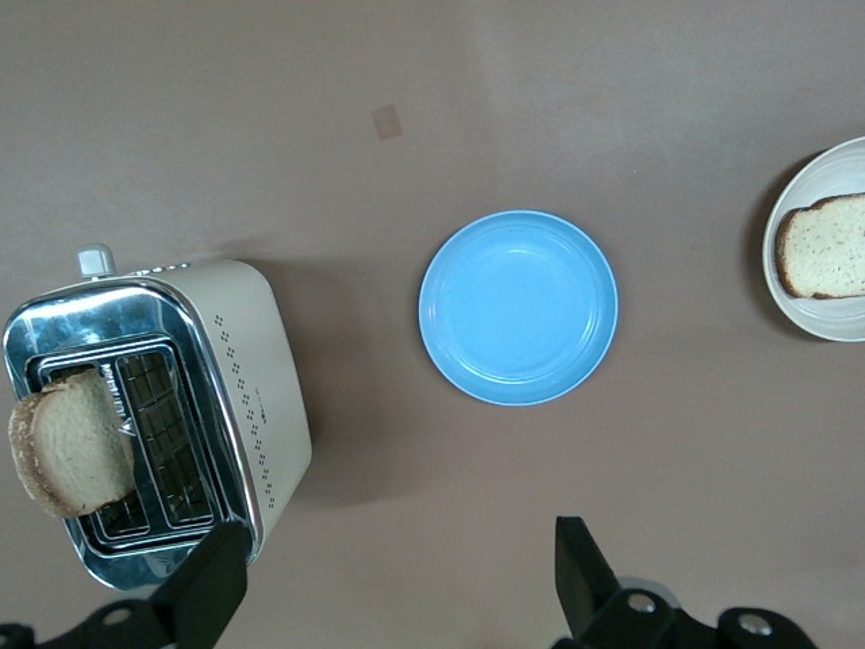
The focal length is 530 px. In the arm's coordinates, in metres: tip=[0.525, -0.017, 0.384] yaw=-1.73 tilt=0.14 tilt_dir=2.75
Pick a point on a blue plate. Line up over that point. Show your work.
Blue plate: at (518, 310)
Going straight down, the gripper lands at: (438, 307)
Offset right in the image ≈ 0.083 m
Offset up in the image ≈ -0.006 m
Image right, in the arm's axes = (cos(yaw), sin(yaw)) = (cos(-1.73), sin(-1.73)) = (-0.159, -0.987)
Image up, in the arm's axes = (-sin(yaw), cos(yaw)) = (0.987, -0.159)
Move = offset right × image right + offset up × image up = 0.083 × (-0.159, -0.987) + (-0.006) × (0.987, -0.159) = (-0.019, -0.081) m
Goal = tip + move = (0.525, -0.017) + (-0.019, -0.081) = (0.506, -0.098) m
Length of the move = √((-0.019)² + (-0.081)²) = 0.083 m
Lined up already (within 0.02 m)? 0.083 ≥ 0.02, so no
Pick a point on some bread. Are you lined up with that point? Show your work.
Bread: at (70, 446)
Going straight down, the gripper lands at: (438, 307)
Offset right in the image ≈ -0.258 m
Offset up in the image ≈ -0.061 m
Image right, in the arm's axes = (cos(yaw), sin(yaw)) = (cos(-1.73), sin(-1.73)) = (-0.159, -0.987)
Image up, in the arm's axes = (-sin(yaw), cos(yaw)) = (0.987, -0.159)
Move = offset right × image right + offset up × image up = -0.258 × (-0.159, -0.987) + (-0.061) × (0.987, -0.159) = (-0.019, 0.264) m
Goal = tip + move = (0.525, -0.017) + (-0.019, 0.264) = (0.506, 0.247) m
Length of the move = √((-0.019)² + 0.264²) = 0.265 m
Lined up (within 0.02 m)? 0.265 ≥ 0.02, so no
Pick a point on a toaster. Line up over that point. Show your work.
Toaster: at (184, 341)
Going straight down, the gripper lands at: (438, 307)
Offset right in the image ≈ -0.177 m
Offset up in the image ≈ 0.010 m (as if seen from straight overhead; perspective puts the point's pixel below the landing spot)
Image right, in the arm's axes = (cos(yaw), sin(yaw)) = (cos(-1.73), sin(-1.73)) = (-0.159, -0.987)
Image up, in the arm's axes = (-sin(yaw), cos(yaw)) = (0.987, -0.159)
Move = offset right × image right + offset up × image up = -0.177 × (-0.159, -0.987) + 0.010 × (0.987, -0.159) = (0.038, 0.173) m
Goal = tip + move = (0.525, -0.017) + (0.038, 0.173) = (0.563, 0.156) m
Length of the move = √(0.038² + 0.173²) = 0.177 m
Lined up already (within 0.02 m)? 0.177 ≥ 0.02, so no
